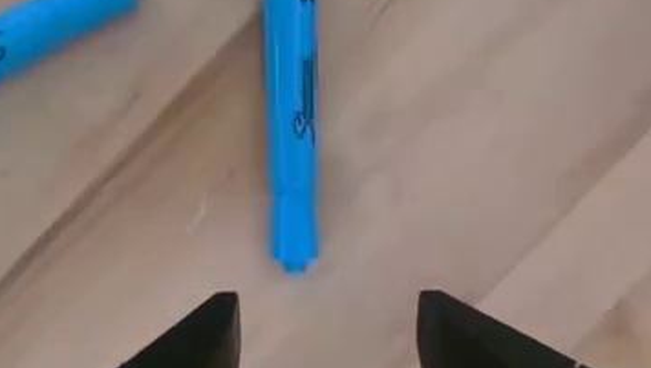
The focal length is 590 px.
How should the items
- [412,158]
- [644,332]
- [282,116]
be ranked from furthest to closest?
[644,332] → [412,158] → [282,116]

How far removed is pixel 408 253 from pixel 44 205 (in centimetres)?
13.6

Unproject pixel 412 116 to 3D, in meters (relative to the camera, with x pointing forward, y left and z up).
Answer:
(0.226, -0.032, 0.025)

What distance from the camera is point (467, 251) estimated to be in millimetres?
238

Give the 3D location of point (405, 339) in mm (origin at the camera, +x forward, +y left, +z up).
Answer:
(237, -31, -62)

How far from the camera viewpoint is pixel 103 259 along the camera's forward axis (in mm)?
208

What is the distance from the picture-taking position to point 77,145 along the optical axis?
0.201m

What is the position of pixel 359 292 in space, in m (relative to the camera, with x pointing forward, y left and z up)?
(0.230, -0.013, -0.042)

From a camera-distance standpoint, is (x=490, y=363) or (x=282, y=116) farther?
(x=282, y=116)

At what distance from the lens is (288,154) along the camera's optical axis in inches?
7.86

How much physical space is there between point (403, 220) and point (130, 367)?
168mm

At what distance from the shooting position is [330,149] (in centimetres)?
22.1

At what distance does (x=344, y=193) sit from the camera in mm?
224

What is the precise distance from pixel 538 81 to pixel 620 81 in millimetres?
35

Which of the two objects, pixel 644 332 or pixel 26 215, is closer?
pixel 26 215

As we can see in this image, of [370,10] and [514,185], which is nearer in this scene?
[370,10]

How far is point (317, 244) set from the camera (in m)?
0.224

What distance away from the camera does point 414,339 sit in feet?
0.780

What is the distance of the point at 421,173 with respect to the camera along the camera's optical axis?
23.0 cm

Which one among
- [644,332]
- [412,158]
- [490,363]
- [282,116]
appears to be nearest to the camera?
[490,363]

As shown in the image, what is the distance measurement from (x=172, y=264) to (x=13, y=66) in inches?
3.35

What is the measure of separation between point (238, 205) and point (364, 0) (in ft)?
0.283

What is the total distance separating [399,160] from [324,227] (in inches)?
1.50
